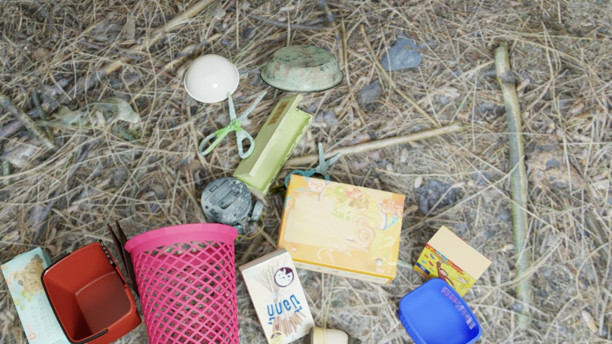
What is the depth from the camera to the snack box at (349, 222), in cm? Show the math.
Edge pixels: (281, 218), (400, 240)
Physical size across the line of sight ≈ 20.2 cm
Apparent size = √((400 − 281)² + (240 − 218)²) = 121 px
Focal length ≈ 640 px
Depth = focal length × physical size / apparent size = 640 × 20.2 / 121 = 106.8 cm
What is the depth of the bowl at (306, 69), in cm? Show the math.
Edge pixels: (260, 73), (342, 73)
Physical size across the line of sight ≈ 15.4 cm
Apparent size = 342 − 260 = 82 px
Depth = focal length × physical size / apparent size = 640 × 15.4 / 82 = 120.2 cm
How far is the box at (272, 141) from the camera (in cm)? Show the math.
Edge pixels: (302, 97), (247, 186)
Physical size across the line of sight ≈ 19.2 cm
Apparent size = √((302 − 247)² + (186 − 97)²) = 105 px
Depth = focal length × physical size / apparent size = 640 × 19.2 / 105 = 117.0 cm
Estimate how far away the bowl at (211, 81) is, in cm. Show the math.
Edge pixels: (183, 78), (239, 78)
Physical size across the line of sight ≈ 11.0 cm
Apparent size = 239 − 183 = 56 px
Depth = focal length × physical size / apparent size = 640 × 11.0 / 56 = 125.7 cm
